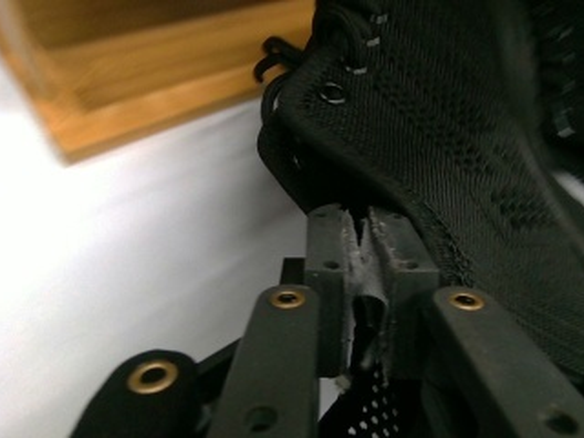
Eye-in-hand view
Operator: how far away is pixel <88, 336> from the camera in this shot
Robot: 0.162 m
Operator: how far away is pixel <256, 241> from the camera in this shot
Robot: 0.197 m
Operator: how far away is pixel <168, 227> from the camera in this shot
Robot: 0.194 m
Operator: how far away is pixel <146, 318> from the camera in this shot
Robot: 0.169 m
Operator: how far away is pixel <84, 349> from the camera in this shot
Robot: 0.159 m
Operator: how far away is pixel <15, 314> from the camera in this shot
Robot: 0.162 m
